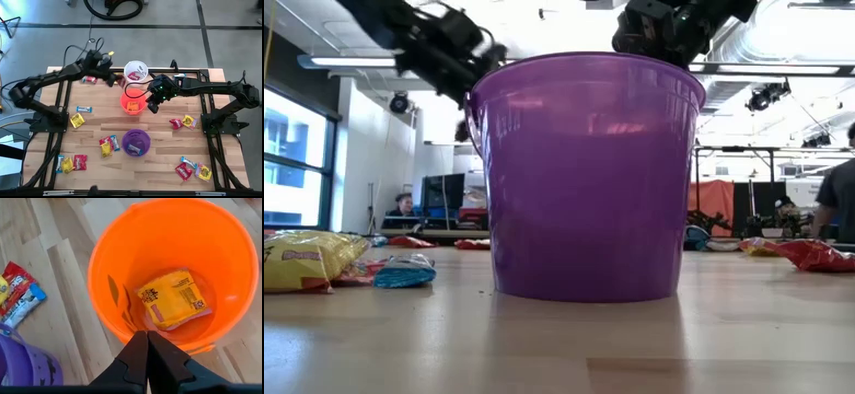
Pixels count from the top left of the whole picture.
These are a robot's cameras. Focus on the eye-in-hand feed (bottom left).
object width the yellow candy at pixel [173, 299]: 7.6 cm
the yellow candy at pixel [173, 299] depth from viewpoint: 28.2 cm
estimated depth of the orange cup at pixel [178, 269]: 30.0 cm
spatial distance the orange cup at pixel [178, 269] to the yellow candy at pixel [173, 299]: 4.7 cm
